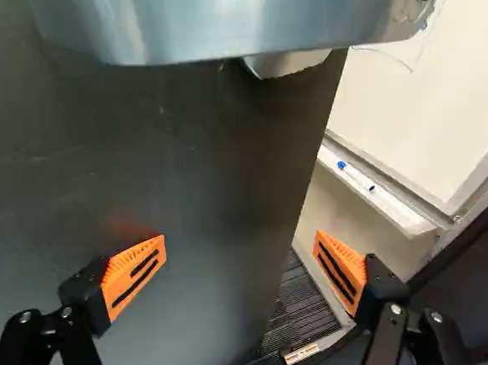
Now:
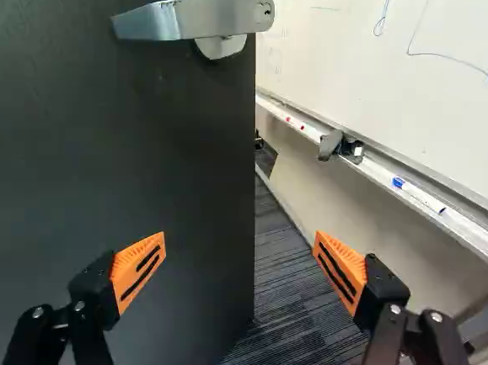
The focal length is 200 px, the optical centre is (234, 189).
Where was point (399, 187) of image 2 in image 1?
[342, 169]
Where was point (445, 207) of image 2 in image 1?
[373, 185]
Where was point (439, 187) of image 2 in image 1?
[370, 168]
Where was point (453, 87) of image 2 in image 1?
[382, 80]
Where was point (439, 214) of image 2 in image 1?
[369, 191]
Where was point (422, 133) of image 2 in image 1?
[360, 121]
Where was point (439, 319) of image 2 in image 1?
on the gripper
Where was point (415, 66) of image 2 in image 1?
[355, 60]
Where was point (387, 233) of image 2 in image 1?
[340, 213]
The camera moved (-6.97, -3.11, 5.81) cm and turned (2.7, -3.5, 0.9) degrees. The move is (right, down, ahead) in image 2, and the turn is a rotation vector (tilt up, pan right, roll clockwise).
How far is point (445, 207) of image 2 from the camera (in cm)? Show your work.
Same point in image 1: (373, 185)
Lens distortion: too large to triangulate
Depth by eye ≈ 41.0 cm
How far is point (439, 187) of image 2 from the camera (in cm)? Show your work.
Same point in image 1: (370, 168)
Lens distortion: too large to triangulate
Depth by eye ≈ 43.8 cm
